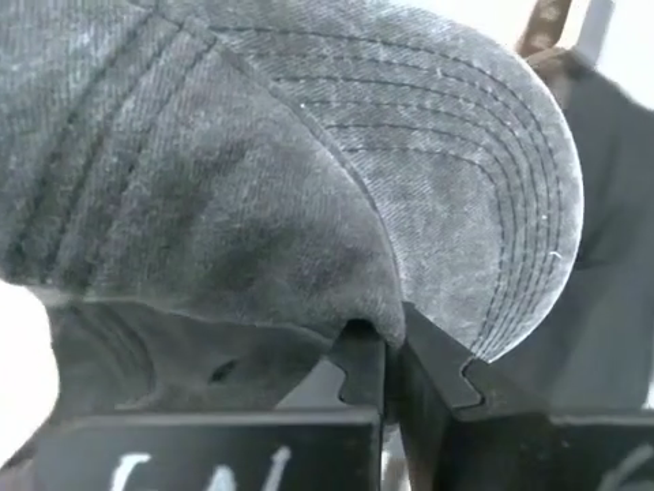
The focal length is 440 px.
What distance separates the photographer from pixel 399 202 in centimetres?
10.8

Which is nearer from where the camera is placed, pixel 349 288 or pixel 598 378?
pixel 349 288

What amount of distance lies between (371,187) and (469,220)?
0.030 m

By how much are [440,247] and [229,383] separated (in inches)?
2.56

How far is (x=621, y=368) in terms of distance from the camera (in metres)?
0.362

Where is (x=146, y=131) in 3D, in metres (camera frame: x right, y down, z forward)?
(-0.037, -0.023, 0.092)

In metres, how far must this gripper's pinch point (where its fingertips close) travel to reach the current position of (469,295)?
0.030

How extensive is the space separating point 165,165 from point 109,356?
63mm

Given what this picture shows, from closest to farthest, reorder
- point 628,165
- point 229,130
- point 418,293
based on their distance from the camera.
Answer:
point 229,130 < point 418,293 < point 628,165

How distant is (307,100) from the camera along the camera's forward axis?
101mm

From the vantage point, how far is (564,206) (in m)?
0.121

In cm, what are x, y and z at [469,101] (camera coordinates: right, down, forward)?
(3.5, -3.6, 10.8)

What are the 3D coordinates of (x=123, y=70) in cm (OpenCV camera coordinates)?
(-4.1, -3.5, 9.1)

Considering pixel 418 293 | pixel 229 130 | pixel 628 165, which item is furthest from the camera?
pixel 628 165

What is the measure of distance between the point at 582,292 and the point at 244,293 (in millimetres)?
340

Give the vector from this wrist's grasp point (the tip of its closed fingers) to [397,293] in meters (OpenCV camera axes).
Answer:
(0.000, -0.010, -0.016)

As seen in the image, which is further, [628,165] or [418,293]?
[628,165]

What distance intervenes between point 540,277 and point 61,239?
0.412ft

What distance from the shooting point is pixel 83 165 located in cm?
9.4

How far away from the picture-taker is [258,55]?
0.097m

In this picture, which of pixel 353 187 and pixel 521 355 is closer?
pixel 353 187

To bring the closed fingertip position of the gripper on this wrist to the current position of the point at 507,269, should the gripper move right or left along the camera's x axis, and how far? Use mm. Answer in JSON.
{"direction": "right", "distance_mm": 37}

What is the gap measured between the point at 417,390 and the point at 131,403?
0.090 m

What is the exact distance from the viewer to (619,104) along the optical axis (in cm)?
34.4

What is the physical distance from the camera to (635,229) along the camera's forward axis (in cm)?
35.8

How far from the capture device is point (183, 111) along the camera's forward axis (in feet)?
0.301

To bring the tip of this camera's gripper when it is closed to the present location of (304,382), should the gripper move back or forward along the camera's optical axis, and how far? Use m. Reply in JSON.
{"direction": "back", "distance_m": 0.043}
